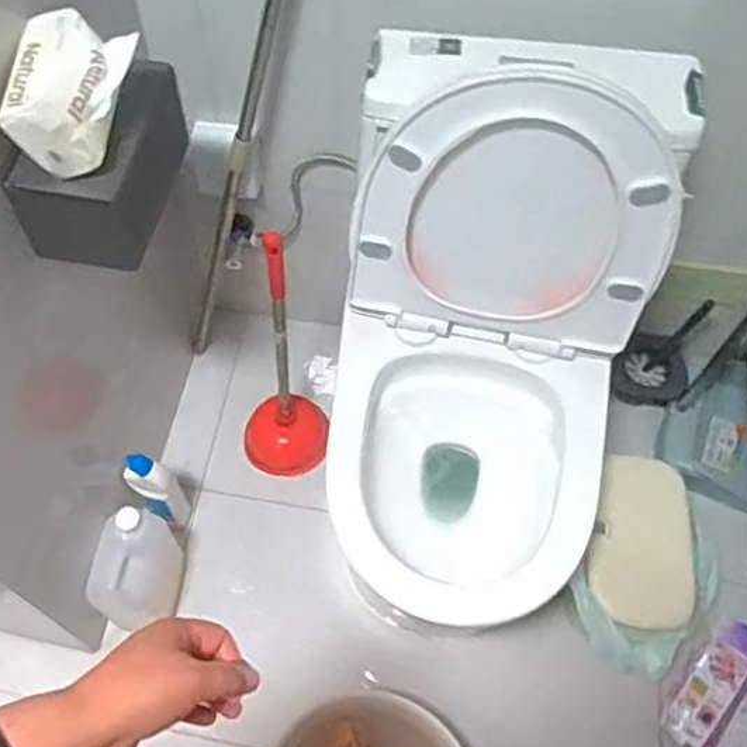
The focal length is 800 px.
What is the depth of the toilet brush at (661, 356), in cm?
135.5
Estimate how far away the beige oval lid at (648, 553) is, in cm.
118.1
